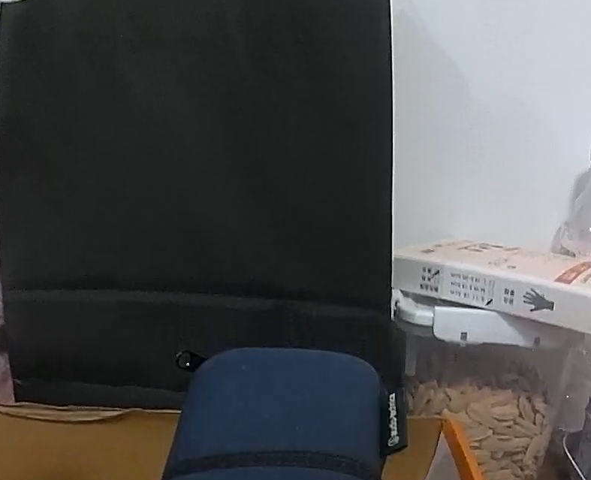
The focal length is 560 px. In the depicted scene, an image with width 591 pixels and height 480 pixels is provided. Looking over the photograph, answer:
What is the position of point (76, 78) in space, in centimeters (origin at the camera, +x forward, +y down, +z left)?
(30.7, -10.2, 12.6)

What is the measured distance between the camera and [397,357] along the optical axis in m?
0.30

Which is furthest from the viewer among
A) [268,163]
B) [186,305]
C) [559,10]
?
[559,10]

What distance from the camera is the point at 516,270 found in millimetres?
281

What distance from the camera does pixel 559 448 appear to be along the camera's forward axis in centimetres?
33.8

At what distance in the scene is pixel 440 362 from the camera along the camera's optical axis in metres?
0.31

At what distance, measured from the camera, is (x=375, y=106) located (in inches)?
10.55

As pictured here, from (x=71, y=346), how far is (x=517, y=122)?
1.109 feet

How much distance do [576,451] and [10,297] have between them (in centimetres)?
39.0

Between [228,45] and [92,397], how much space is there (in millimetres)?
231

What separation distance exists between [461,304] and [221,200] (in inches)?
5.54

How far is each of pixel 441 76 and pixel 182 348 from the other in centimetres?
25.4

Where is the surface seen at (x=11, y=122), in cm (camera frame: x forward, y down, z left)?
(31.7, -8.3, 17.5)

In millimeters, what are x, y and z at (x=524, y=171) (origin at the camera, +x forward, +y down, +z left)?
(378, -55, -163)

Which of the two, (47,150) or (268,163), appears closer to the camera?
(268,163)

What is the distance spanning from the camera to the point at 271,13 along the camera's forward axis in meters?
0.28

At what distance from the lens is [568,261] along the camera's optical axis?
30.6cm

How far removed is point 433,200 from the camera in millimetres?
393

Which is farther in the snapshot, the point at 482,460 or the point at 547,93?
the point at 547,93

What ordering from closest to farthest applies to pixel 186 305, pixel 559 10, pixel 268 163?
pixel 268 163 → pixel 186 305 → pixel 559 10

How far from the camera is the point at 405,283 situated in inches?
12.41

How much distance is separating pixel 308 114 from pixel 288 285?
9.1 centimetres
